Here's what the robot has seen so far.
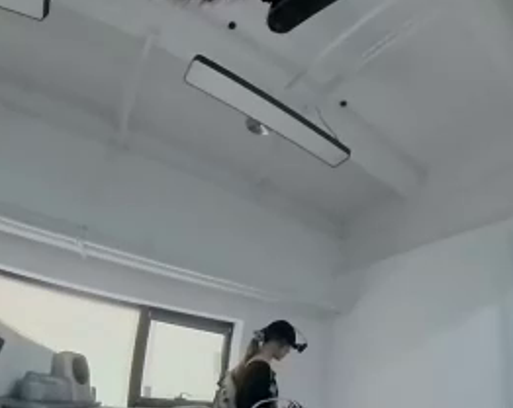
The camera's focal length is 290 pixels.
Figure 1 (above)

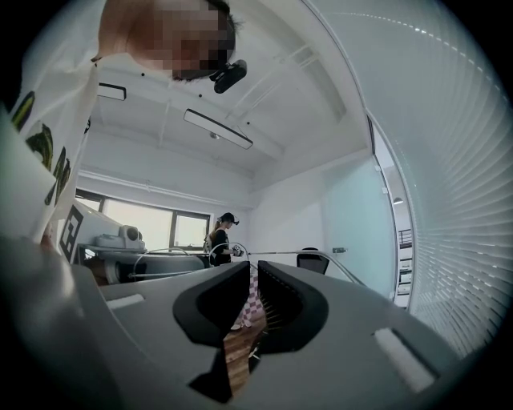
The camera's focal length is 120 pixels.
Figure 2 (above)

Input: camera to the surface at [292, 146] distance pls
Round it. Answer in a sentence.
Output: The camera is separated from the surface at [292, 146] by 2.5 m.
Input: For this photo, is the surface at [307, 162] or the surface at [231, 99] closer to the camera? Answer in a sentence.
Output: In this photo, of the surface at [307, 162] and the surface at [231, 99], the one closer to the camera is the surface at [231, 99].
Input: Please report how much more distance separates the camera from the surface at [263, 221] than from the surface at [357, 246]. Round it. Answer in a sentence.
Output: The depth of the surface at [263, 221] exceeds that of the surface at [357, 246] by 1.4 m.
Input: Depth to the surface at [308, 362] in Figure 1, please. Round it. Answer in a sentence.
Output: The camera sees the surface at [308, 362] in Figure 1 at a depth of 2.7 m.
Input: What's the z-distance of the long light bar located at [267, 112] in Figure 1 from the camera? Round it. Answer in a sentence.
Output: The range from the camera to the long light bar located at [267, 112] in Figure 1 is 1.9 m.
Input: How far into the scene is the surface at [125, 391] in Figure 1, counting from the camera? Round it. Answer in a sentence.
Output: The camera sees the surface at [125, 391] in Figure 1 at a depth of 2.2 m.
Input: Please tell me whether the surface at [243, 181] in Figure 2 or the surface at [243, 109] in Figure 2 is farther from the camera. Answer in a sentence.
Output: Out of the surface at [243, 181] in Figure 2 and the surface at [243, 109] in Figure 2, the one further from the camera is the surface at [243, 181] in Figure 2.
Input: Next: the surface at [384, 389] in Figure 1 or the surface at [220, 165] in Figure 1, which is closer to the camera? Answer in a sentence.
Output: Between the surface at [384, 389] in Figure 1 and the surface at [220, 165] in Figure 1, the one more in the foreground is the surface at [384, 389] in Figure 1.
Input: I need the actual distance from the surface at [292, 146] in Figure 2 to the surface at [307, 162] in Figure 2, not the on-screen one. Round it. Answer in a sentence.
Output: The surface at [307, 162] in Figure 2 lies at a distance from the surface at [292, 146] in Figure 2 of about 0.6 m.
